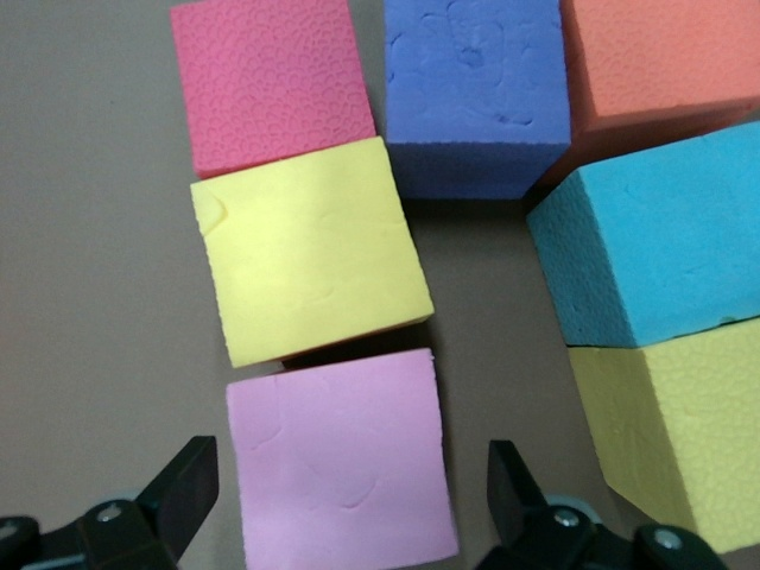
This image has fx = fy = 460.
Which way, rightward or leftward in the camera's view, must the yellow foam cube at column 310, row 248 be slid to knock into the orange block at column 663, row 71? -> rightward
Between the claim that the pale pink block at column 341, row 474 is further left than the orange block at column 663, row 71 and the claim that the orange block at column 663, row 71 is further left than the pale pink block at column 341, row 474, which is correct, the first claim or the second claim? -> the first claim
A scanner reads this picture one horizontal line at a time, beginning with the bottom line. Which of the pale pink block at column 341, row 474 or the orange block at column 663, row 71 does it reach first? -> the pale pink block
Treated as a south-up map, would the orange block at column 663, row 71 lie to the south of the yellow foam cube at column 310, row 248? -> yes
